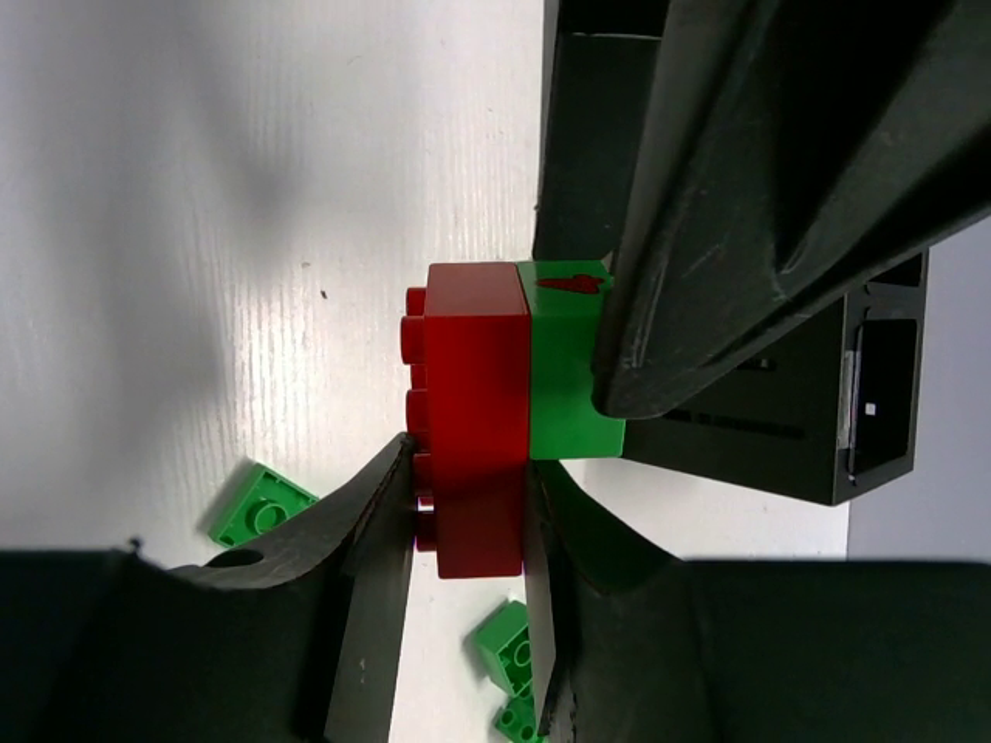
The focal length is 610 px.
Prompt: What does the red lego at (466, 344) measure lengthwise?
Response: 7 centimetres

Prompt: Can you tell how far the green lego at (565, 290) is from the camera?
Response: 12 centimetres

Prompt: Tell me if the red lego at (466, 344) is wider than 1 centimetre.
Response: Yes

